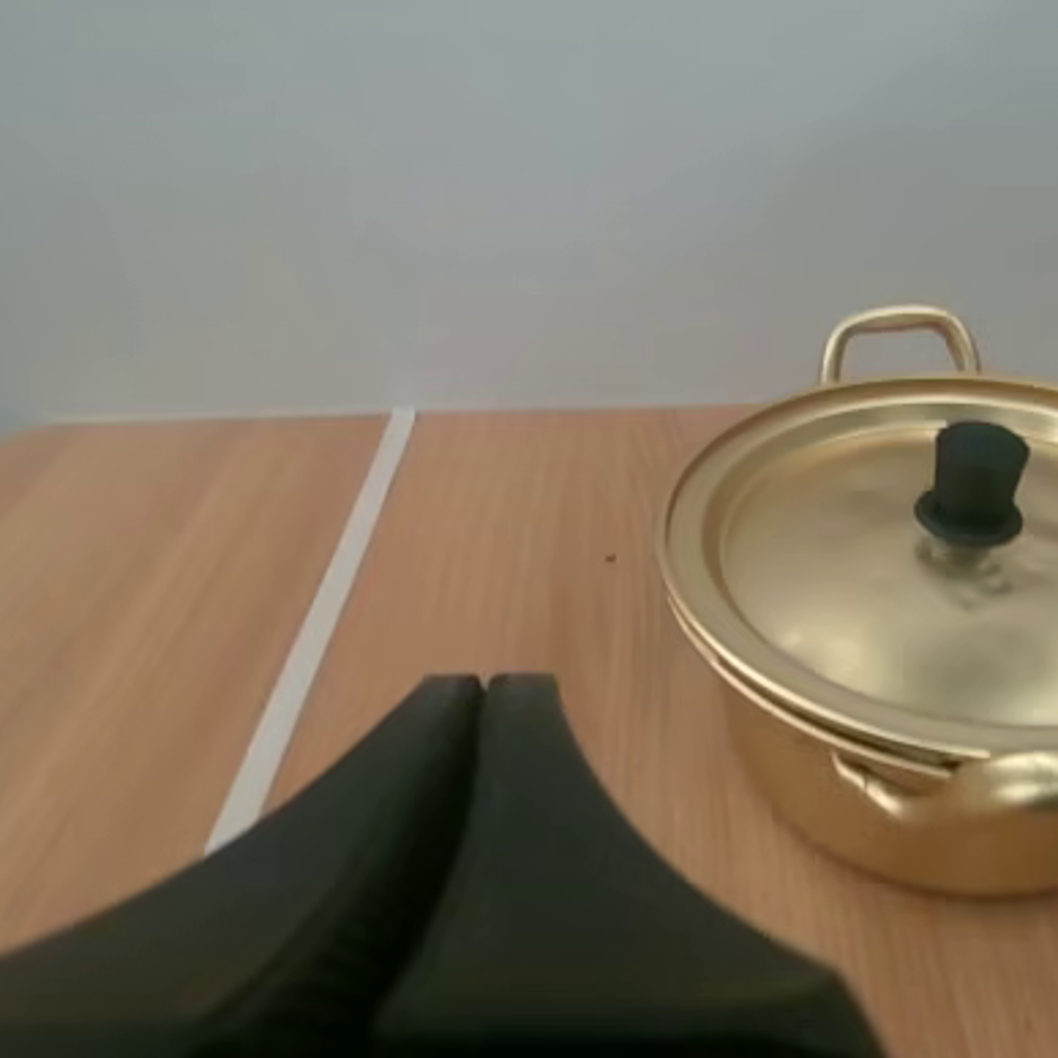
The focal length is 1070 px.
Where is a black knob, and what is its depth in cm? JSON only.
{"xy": [969, 511], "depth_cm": 27.9}
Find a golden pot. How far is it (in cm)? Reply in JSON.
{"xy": [999, 612], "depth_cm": 25.8}
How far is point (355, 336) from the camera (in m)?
0.50
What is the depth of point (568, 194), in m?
0.45
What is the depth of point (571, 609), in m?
0.39
